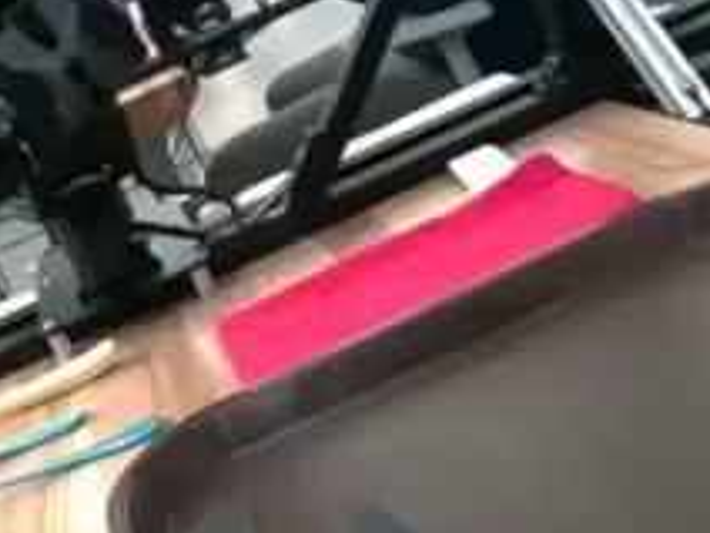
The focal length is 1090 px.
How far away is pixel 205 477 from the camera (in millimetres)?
504

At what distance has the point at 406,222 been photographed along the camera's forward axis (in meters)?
0.719

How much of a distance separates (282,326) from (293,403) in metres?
0.107

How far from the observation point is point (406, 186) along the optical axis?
2.567ft

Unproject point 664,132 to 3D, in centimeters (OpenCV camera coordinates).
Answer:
(18.7, -8.0, 70.9)

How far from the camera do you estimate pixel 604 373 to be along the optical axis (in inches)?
18.56

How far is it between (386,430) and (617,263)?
0.147m

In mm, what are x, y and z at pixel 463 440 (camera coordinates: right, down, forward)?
(44, 74, 462)

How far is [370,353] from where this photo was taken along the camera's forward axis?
0.534 meters

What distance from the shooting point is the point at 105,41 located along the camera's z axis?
0.555m

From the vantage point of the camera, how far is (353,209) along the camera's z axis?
778 millimetres

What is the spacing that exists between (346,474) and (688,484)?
14.4 centimetres

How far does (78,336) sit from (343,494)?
1.130ft

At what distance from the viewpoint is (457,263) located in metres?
0.623

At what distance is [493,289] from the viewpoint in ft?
1.786

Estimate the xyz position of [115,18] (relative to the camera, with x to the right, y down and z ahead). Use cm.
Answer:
(-12.6, -12.8, 56.6)

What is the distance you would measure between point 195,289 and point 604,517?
42.4cm

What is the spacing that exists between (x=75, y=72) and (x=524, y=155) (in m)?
0.337

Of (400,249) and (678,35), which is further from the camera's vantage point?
(678,35)
